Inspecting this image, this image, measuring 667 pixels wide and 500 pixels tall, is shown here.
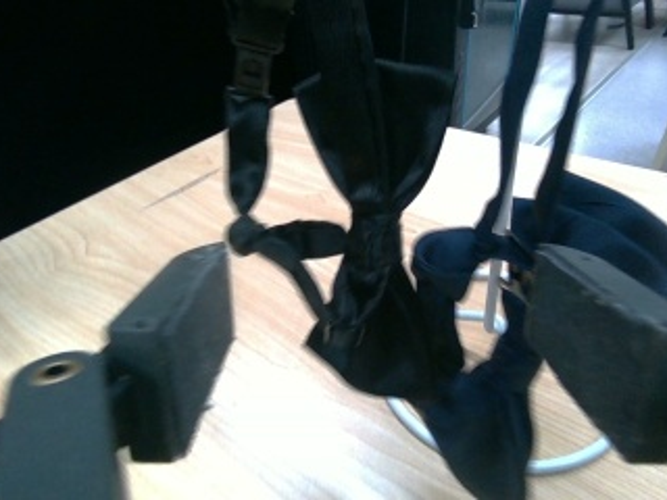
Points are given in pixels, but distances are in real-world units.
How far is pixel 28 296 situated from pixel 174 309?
0.340m

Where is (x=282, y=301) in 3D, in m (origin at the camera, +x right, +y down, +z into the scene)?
(-0.034, 0.035, 0.309)

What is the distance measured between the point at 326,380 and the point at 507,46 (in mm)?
1886

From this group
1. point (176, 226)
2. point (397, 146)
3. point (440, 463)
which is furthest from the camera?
point (176, 226)

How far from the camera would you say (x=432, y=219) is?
14.26 inches

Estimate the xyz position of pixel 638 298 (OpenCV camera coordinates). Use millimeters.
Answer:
(49, 8, 71)

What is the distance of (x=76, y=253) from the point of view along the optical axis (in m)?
0.380

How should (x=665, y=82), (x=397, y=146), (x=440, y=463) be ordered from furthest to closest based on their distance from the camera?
(x=665, y=82) > (x=440, y=463) > (x=397, y=146)

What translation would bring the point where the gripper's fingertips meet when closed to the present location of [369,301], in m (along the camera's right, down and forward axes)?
(-0.002, 0.007, 0.010)

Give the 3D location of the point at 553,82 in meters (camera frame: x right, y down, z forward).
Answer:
(1.165, -0.888, 2.355)

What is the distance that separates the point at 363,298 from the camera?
12.2 cm

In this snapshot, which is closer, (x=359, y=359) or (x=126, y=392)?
(x=126, y=392)

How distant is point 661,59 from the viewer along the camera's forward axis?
245.0 cm

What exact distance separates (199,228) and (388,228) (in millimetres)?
303

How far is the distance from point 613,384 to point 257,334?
238mm

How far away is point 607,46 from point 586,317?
3347mm

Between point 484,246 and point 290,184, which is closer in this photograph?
point 484,246

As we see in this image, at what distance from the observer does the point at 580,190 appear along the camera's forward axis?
12.8 centimetres

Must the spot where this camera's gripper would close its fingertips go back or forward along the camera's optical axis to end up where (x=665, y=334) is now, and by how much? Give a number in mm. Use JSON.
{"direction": "back", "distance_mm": 51}

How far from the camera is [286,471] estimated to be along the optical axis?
8.52 inches

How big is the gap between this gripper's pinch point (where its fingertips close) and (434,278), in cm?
1.8

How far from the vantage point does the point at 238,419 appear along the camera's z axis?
242 millimetres

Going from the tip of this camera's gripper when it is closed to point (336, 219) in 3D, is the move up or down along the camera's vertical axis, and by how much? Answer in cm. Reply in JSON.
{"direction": "up", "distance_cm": 3.1}

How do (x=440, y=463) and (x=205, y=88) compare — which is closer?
(x=440, y=463)

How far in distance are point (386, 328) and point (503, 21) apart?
182.0cm

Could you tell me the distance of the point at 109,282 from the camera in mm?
345

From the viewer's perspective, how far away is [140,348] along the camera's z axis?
64 mm
